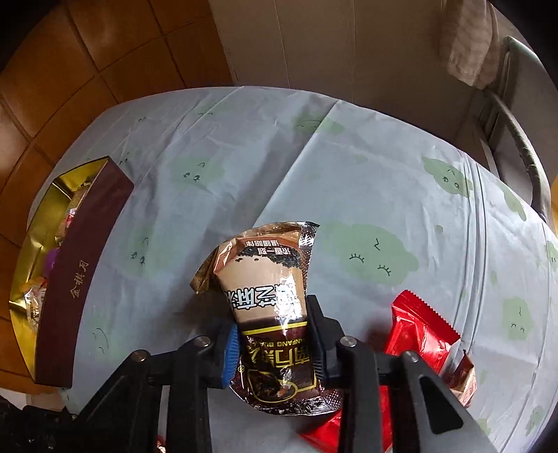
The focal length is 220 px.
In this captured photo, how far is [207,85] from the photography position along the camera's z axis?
39.33 inches

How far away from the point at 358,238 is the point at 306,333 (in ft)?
0.271

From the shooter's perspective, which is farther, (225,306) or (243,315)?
(225,306)

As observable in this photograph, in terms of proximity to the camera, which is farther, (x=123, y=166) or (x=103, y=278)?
(x=123, y=166)

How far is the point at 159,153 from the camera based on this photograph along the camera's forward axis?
230 mm

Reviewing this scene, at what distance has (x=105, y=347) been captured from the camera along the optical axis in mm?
134

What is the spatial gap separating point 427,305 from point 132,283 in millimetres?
228

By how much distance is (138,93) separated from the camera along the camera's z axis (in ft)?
2.196

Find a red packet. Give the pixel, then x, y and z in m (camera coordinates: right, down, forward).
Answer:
(415, 335), at (0.085, 0.055, 0.101)

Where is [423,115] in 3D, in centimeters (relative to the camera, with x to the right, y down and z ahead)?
(75.4, -64.8, 74.1)

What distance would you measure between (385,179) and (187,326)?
19.8cm

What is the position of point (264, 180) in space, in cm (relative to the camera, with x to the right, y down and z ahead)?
(-0.8, -5.5, 18.1)

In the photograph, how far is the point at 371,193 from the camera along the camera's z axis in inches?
6.30

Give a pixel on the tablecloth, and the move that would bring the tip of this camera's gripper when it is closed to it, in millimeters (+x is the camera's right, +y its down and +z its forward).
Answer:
[349, 174], offset (64, -96, 41)

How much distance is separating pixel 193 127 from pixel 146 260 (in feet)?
0.614

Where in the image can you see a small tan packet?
(462, 380)

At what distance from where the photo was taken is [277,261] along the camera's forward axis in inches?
4.00

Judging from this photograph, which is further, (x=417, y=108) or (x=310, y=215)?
(x=417, y=108)

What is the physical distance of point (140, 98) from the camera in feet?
1.361

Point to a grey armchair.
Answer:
(516,139)

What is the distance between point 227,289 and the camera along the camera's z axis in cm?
9.7
